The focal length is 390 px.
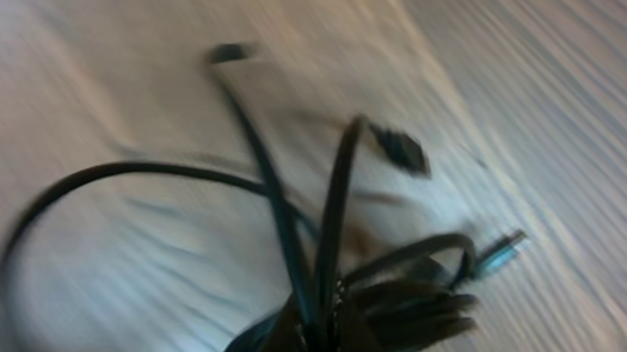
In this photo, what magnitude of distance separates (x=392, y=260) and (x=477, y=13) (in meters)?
0.14

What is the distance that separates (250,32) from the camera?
0.21 metres

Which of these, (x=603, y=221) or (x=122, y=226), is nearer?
(x=603, y=221)

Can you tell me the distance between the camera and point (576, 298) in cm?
19.4

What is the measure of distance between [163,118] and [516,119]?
19.0 cm

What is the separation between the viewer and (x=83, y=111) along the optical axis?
8.74 inches

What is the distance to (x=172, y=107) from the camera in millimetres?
217

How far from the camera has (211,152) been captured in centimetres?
21.4

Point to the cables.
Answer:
(340, 199)

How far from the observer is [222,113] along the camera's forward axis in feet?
0.70

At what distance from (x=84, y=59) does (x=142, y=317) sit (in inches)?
5.88

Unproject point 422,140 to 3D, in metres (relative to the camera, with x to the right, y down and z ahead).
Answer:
(0.057, -0.019, 0.203)

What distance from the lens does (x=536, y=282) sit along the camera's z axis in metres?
0.20

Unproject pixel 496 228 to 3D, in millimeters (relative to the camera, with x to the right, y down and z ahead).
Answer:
(95, 27, 198)

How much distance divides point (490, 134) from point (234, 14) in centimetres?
15.1

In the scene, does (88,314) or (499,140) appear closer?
(499,140)

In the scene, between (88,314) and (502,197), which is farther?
(88,314)

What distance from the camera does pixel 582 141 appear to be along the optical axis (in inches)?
7.65
